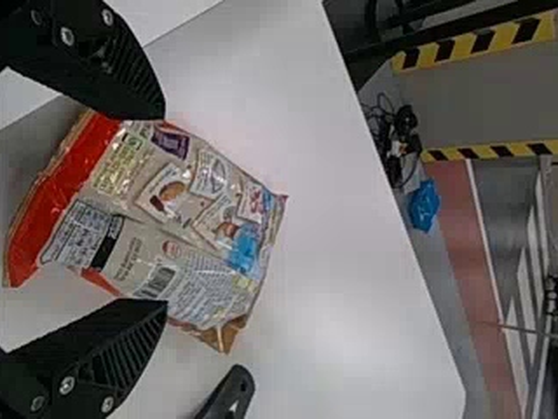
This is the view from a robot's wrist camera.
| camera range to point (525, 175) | 5.44 meters |
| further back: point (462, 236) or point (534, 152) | point (462, 236) |
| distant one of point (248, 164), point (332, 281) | point (332, 281) |
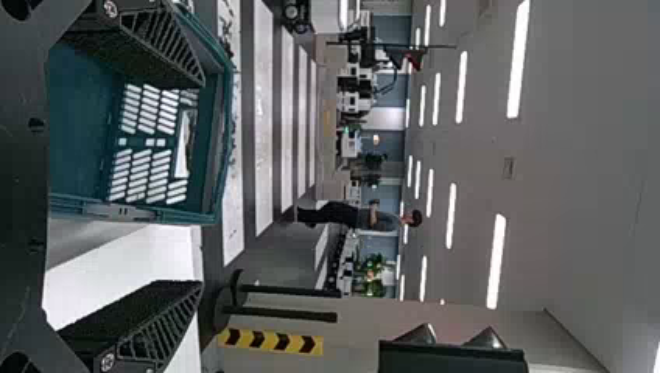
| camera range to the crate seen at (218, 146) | 0.42 meters |
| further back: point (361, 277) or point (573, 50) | point (361, 277) |
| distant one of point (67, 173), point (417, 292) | point (417, 292) |
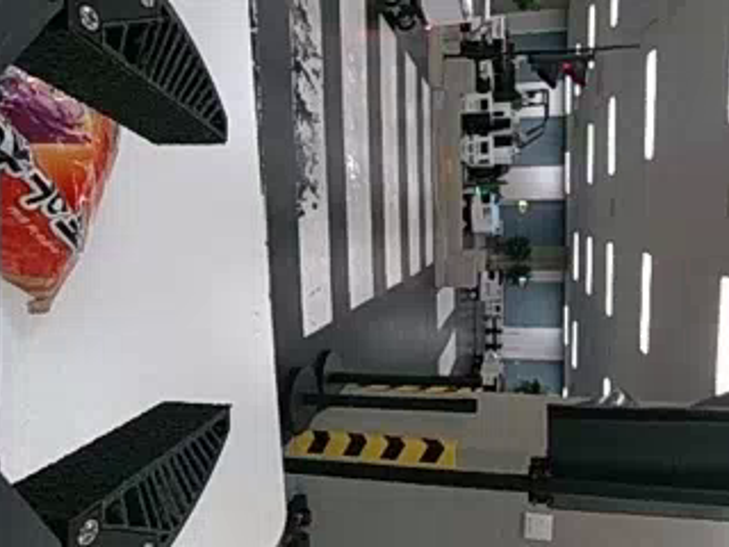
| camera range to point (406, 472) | 1.53 meters |
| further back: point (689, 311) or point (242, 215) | point (689, 311) |
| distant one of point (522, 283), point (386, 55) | point (522, 283) |
